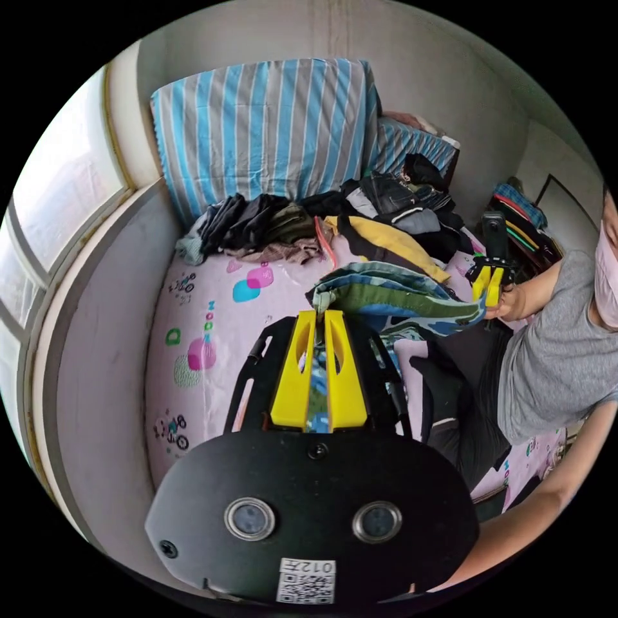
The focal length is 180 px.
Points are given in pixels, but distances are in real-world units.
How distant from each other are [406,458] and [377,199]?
50.40 inches

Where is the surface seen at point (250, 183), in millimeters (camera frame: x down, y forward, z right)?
(-793, 899, -365)

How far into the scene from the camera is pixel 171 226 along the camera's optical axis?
91.6cm

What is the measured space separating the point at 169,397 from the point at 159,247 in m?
0.854

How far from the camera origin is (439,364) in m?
0.559

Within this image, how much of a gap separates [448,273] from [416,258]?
0.735 ft

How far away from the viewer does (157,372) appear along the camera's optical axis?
23.44 inches

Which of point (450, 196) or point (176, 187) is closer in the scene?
point (176, 187)

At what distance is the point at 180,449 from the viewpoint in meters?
0.448

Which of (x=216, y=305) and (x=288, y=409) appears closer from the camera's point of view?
(x=288, y=409)

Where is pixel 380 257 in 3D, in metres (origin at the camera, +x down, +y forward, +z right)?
(-0.269, 0.794, 0.331)

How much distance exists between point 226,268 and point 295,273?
38.6 cm

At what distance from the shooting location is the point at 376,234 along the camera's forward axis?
34.09 inches

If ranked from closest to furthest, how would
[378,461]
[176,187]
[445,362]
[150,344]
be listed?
[378,461] → [445,362] → [150,344] → [176,187]

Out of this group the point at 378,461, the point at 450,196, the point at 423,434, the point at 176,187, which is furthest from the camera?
the point at 450,196

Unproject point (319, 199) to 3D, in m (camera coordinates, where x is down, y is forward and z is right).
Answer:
(-0.763, 1.063, 0.060)

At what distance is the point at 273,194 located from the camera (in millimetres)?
985

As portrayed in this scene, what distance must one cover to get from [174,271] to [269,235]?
64.4cm

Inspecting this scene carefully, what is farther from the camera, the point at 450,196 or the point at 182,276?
the point at 450,196

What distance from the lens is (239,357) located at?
0.651 m

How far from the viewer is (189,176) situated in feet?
2.451

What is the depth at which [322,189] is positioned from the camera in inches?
41.23

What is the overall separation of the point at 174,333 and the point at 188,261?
0.472m
